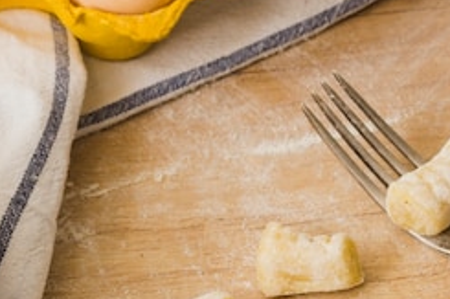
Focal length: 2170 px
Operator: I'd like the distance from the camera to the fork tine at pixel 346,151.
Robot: roughly 655 millimeters
